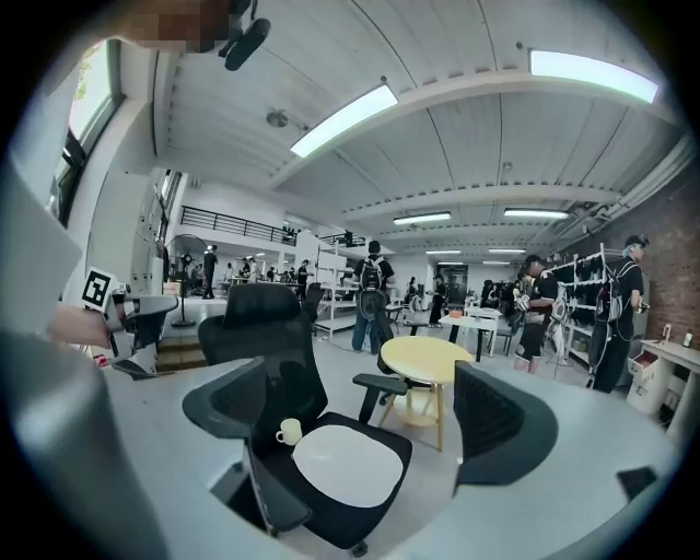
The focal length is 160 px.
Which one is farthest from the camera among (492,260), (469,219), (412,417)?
(492,260)

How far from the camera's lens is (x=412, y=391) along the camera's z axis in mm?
1193

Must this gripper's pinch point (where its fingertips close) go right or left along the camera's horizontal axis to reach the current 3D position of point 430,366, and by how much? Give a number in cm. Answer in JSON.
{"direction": "right", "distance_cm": 44.9}

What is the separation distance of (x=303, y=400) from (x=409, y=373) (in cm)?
54.8

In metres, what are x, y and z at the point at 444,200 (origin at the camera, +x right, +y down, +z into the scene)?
(1.608, -1.418, 2.519)

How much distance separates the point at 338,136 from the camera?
1.388 m

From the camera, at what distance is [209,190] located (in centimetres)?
504.3

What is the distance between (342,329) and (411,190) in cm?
322.1

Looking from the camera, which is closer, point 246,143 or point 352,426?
point 352,426

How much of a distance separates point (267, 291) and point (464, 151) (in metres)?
2.558

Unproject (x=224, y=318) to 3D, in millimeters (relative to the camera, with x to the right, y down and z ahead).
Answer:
(-473, 139, 509)

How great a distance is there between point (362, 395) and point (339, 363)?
2.317 ft

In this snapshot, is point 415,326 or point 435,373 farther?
point 415,326

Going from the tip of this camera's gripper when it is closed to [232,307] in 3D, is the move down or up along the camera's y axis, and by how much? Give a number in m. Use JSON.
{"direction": "down", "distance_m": 0.048}

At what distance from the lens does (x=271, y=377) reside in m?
0.580

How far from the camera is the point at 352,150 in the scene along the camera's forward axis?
1839mm

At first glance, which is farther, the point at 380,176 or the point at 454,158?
the point at 380,176

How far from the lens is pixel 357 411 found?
1267 millimetres

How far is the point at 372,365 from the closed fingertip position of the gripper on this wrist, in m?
2.373

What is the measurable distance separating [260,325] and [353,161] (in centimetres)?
241.4

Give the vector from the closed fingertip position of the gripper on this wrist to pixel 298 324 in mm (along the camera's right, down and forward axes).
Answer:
(-266, 161, 670)

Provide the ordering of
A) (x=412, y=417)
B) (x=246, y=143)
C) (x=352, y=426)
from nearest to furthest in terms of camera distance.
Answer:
(x=352, y=426), (x=412, y=417), (x=246, y=143)

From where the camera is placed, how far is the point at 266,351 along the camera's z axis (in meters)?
0.608

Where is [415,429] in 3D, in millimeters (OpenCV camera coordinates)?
(517, 1242, 1053)

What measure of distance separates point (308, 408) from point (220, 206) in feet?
26.961

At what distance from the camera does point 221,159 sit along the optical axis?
177.4 cm

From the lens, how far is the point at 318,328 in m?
3.534
